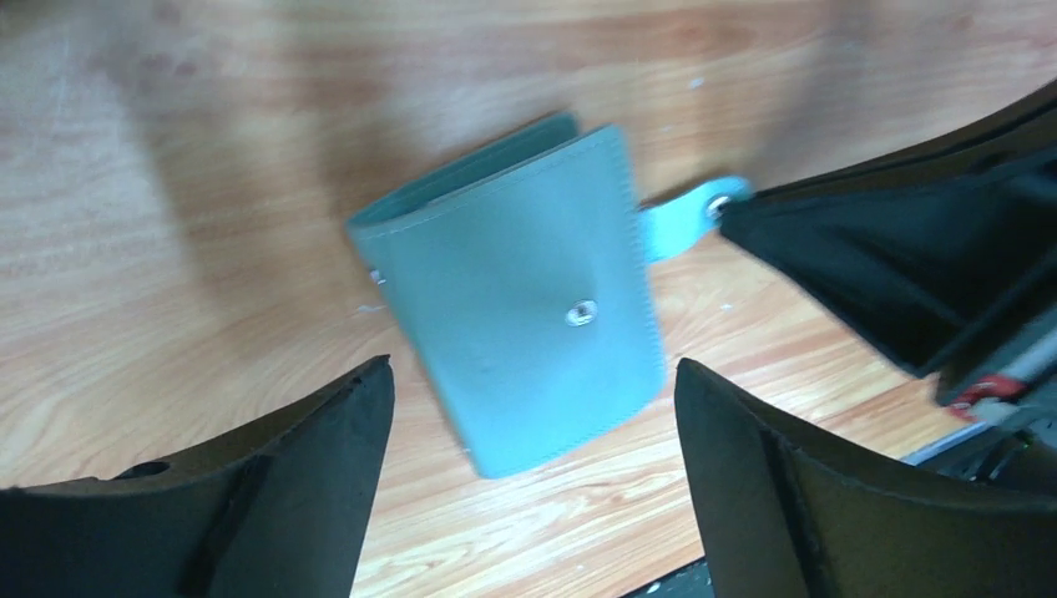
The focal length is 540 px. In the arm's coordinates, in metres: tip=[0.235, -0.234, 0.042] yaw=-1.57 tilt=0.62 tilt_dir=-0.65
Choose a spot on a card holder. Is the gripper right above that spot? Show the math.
Card holder: at (500, 248)
Where the gripper would land: (509, 338)
Error right in the image ~ -0.003 m
Error up in the image ~ 0.029 m
Image right, in the arm's axes = (cos(yaw), sin(yaw)) = (cos(-1.57), sin(-1.57)) = (0.001, -1.000)
Image up, in the arm's axes = (-sin(yaw), cos(yaw)) = (1.000, 0.001)
Move = error right * image right + error up * image up = -0.003 * (0.001, -1.000) + 0.029 * (1.000, 0.001) = (0.029, 0.003) m
New position = tip + move = (0.235, -0.234) + (0.029, 0.003) = (0.264, -0.231) m
Distance to move = sqrt(0.029**2 + 0.003**2) = 0.029 m
Lined up (within 0.02 m)? 0.029 >= 0.02, so no
